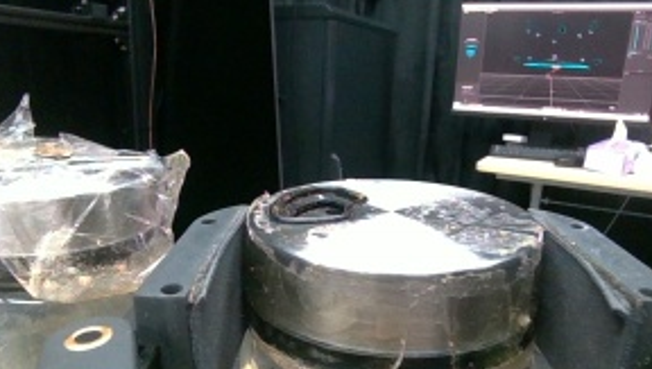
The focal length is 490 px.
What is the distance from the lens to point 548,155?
1427 mm

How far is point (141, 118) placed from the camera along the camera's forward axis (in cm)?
141.8

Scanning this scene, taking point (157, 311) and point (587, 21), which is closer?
point (157, 311)

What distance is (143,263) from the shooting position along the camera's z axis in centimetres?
12.3

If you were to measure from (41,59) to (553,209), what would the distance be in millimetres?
1567

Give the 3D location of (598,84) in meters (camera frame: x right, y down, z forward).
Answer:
(0.848, -0.309, 1.509)

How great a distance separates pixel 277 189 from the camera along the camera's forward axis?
1405mm

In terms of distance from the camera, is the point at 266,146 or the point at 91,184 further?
the point at 266,146

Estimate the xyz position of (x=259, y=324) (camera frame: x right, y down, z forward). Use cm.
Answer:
(-1.1, 2.3, 7.9)

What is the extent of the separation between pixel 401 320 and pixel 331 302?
1.0cm

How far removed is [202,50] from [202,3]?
124 mm

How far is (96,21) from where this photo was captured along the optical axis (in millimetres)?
1286

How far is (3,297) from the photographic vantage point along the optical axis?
0.111 metres

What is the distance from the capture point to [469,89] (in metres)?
1.661

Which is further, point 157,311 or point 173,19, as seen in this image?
point 173,19

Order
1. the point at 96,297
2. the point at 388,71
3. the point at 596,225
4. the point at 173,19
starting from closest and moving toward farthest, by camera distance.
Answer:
1. the point at 96,297
2. the point at 173,19
3. the point at 596,225
4. the point at 388,71

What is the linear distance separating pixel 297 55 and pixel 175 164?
141.3 centimetres

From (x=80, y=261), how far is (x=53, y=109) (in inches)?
51.98

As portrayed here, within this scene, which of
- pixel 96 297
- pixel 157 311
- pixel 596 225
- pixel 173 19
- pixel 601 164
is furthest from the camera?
pixel 596 225

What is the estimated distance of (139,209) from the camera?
4.87 inches

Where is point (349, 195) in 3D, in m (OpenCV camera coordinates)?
(0.005, 0.002, 0.097)

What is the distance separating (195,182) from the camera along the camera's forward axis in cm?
149.0

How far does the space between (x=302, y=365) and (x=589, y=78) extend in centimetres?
170.3
